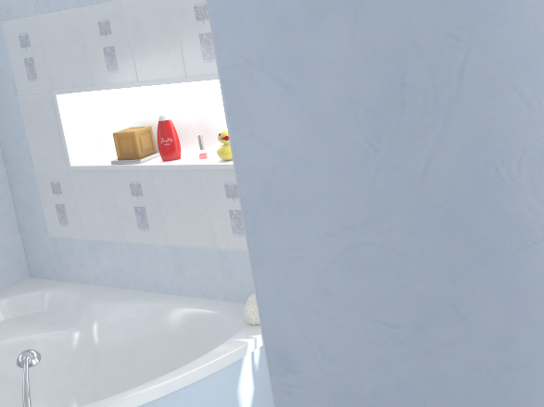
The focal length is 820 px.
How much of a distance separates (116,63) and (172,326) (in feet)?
3.54

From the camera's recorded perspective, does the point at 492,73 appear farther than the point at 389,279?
No

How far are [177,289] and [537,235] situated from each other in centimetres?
311

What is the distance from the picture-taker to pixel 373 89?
1.23 feet

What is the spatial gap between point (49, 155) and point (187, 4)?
110cm

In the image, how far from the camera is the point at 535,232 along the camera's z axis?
0.35m

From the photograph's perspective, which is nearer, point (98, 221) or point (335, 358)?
point (335, 358)

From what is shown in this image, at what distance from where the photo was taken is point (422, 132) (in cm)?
37

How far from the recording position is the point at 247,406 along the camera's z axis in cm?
287

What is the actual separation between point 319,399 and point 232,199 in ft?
8.68

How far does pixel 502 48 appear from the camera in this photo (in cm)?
34

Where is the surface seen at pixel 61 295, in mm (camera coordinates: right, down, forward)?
(-955, 418, 3713)

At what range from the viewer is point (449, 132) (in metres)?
0.36

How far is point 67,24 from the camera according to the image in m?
3.32

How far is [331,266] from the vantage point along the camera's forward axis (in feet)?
1.37

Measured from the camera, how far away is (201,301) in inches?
130

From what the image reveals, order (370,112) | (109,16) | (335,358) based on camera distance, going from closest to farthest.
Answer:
1. (370,112)
2. (335,358)
3. (109,16)

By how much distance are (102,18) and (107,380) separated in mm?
1467

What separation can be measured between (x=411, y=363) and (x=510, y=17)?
17cm

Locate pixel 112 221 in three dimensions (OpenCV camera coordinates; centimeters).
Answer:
(-68, 8, 351)

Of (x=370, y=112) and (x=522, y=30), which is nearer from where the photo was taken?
(x=522, y=30)

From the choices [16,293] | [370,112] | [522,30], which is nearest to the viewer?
[522,30]

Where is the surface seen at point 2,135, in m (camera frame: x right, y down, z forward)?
(-1.26, -0.32, 3.78)
